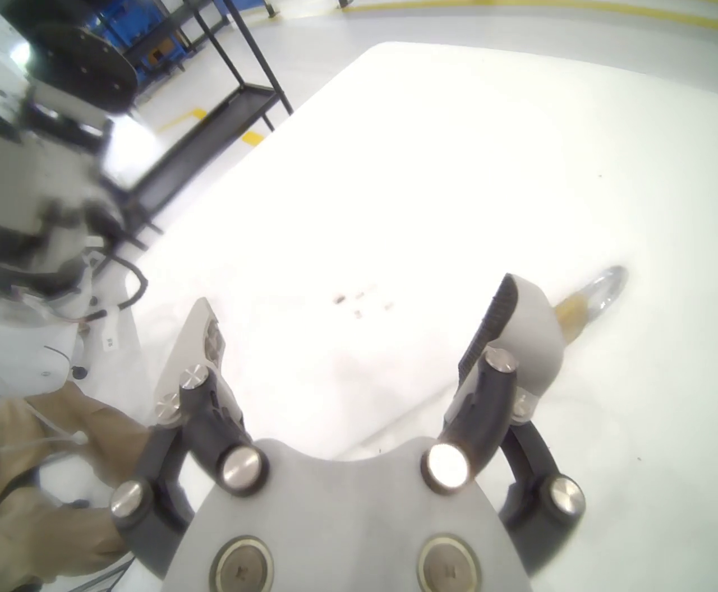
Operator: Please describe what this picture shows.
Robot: The picture shows a two-fingered gripper held open over a white table with a few tiny specks and a partly hidden yellow and clear object on it, while a black cart and other equipment stand to the left.
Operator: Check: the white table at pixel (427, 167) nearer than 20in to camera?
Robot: yes
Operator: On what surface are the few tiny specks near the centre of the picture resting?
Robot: The tiny specks are resting on the white table.
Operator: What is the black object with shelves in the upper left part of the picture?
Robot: It appears to be a black cart or shelving unit with a metal frame.
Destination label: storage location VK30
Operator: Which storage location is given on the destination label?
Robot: Storage location VK30
